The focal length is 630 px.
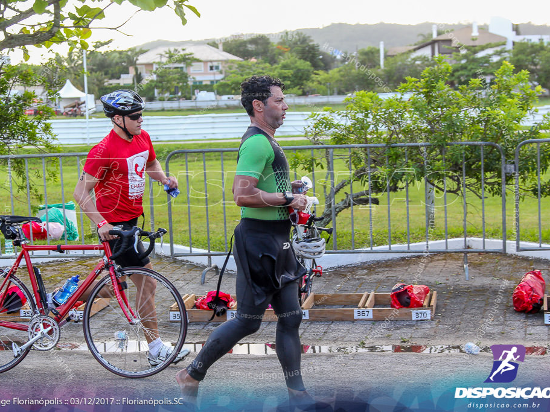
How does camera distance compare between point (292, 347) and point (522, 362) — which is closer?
point (292, 347)

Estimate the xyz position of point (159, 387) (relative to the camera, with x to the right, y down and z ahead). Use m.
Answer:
(-0.81, 1.28, 4.41)

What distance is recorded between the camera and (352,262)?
7838mm

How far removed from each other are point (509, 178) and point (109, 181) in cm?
467

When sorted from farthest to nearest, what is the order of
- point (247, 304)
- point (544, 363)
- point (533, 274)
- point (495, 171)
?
point (495, 171), point (533, 274), point (544, 363), point (247, 304)

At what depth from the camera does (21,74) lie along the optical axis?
9.52 m

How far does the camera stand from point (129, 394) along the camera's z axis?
429 centimetres

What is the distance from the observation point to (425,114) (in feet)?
23.4

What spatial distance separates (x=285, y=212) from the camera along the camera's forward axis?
3.98 meters

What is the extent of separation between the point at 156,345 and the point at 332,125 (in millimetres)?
3918

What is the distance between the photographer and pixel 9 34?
26.9 ft

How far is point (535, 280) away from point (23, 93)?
760cm

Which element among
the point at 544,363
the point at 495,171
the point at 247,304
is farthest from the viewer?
the point at 495,171

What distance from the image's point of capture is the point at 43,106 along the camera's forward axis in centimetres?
972

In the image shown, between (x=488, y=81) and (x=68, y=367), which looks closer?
(x=68, y=367)

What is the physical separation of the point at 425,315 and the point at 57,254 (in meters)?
4.20

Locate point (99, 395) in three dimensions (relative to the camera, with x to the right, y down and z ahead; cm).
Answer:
(-121, 130, 430)

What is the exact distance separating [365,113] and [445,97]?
3.01ft

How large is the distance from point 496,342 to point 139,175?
311cm

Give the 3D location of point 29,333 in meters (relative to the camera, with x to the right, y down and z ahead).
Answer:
(-1.82, 0.95, 4.64)

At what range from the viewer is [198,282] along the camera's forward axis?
288 inches

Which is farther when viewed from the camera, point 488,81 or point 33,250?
point 488,81

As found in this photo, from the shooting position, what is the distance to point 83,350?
209 inches
